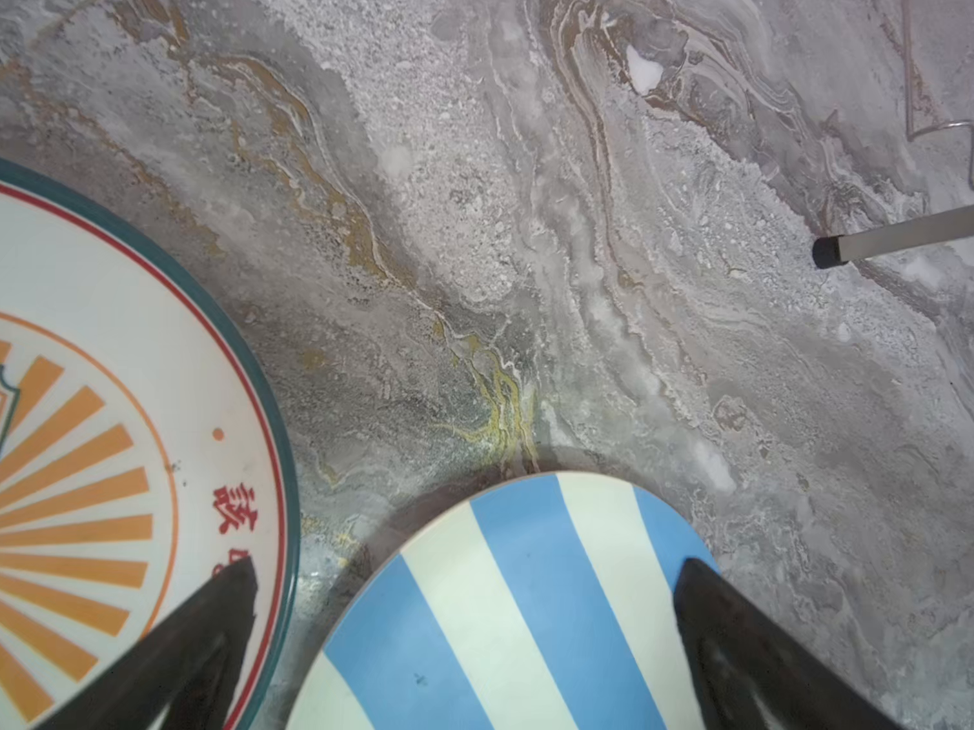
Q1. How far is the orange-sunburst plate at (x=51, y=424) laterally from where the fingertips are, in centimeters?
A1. Left 11.8 cm.

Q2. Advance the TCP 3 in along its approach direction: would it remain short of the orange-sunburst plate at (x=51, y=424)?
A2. No.

